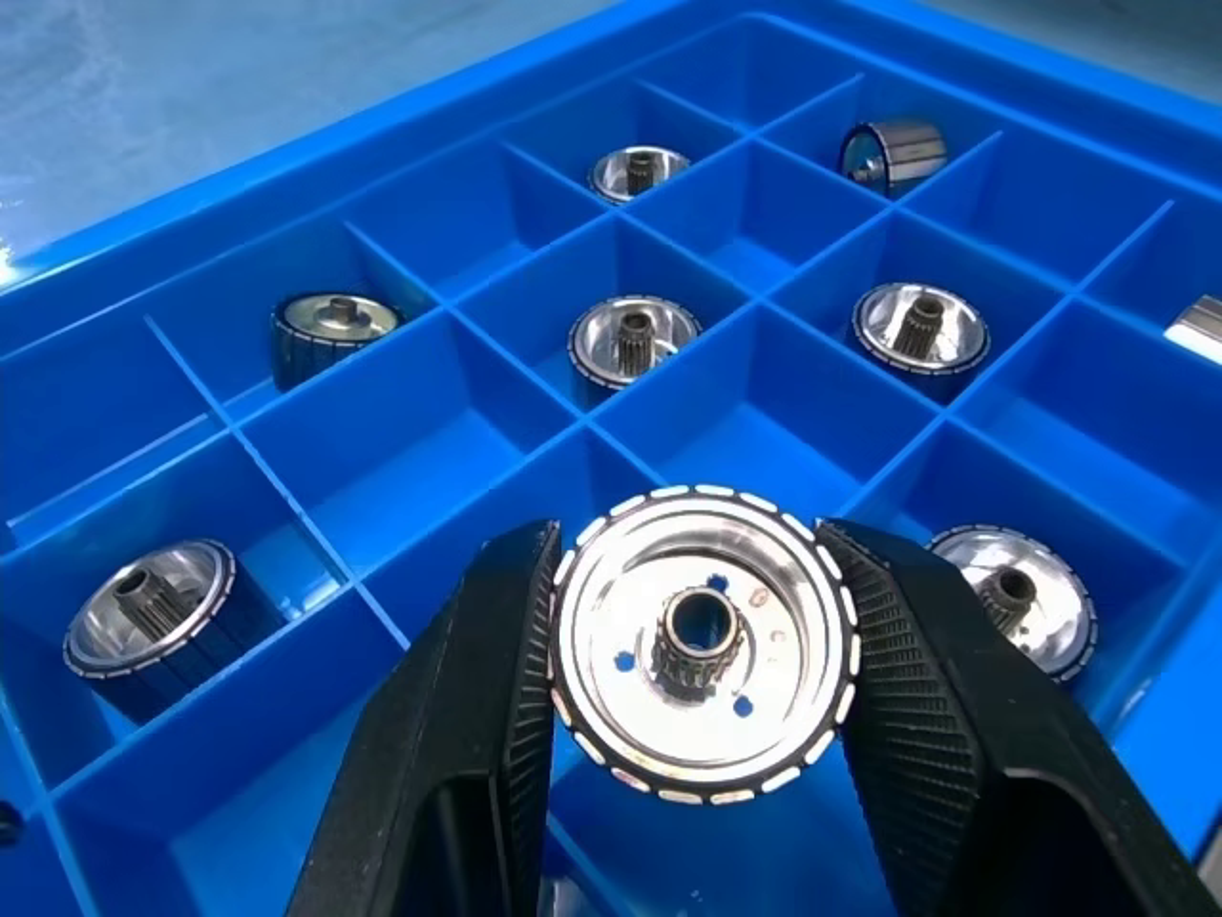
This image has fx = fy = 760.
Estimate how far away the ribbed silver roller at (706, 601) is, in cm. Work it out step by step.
Physical size ≈ 3.6 cm
Edges: (706, 486), (706, 801)
Size in pixels = 801 - 486 = 315 px
Depth = focal length * physical size / size in pixels = 760 * 3.6 / 315 = 8.7 cm
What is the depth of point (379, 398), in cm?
17.6
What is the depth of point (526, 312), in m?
0.193
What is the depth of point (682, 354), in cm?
16.8
